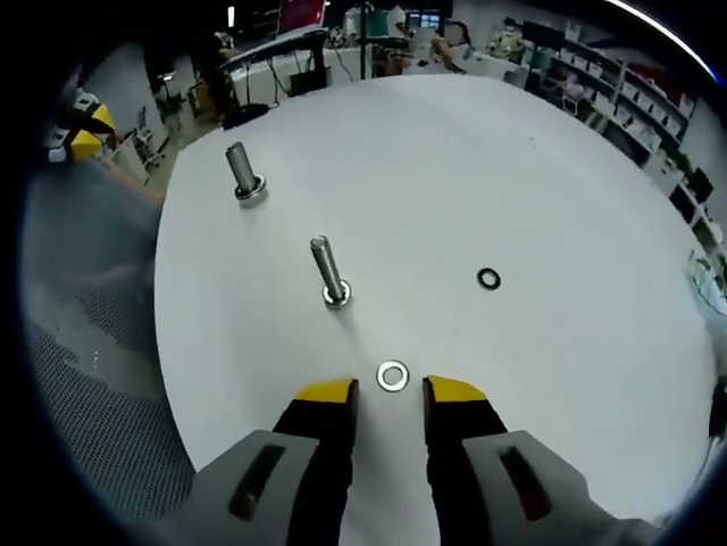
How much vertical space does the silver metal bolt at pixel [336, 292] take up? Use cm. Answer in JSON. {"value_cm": 6}
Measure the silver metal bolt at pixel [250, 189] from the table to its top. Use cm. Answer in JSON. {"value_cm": 7}
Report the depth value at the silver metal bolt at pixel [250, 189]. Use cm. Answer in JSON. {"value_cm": 21}
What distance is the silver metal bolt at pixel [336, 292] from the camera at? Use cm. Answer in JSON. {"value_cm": 15}
